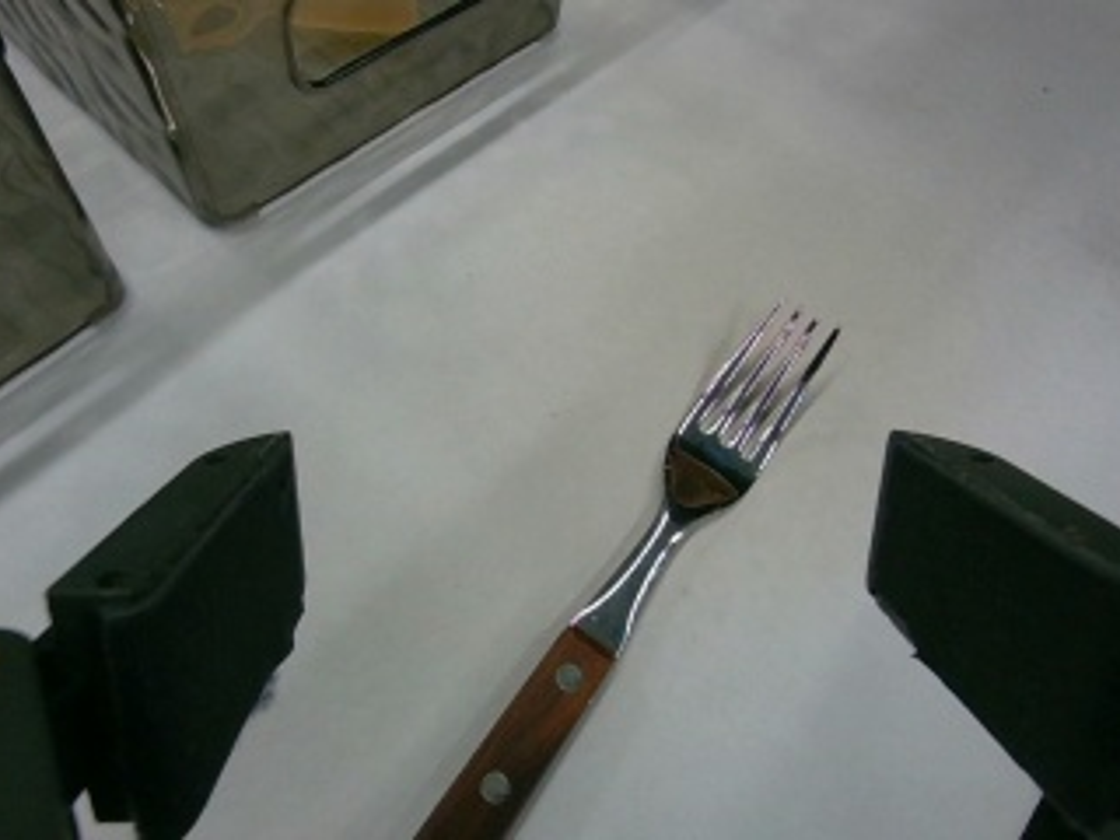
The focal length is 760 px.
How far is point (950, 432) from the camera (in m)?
0.214
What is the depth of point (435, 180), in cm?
23.7
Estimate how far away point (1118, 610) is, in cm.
6.4
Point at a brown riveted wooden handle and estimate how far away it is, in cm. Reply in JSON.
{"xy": [488, 792], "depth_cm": 15.4}
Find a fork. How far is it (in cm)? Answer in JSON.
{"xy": [743, 414], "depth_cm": 20.9}
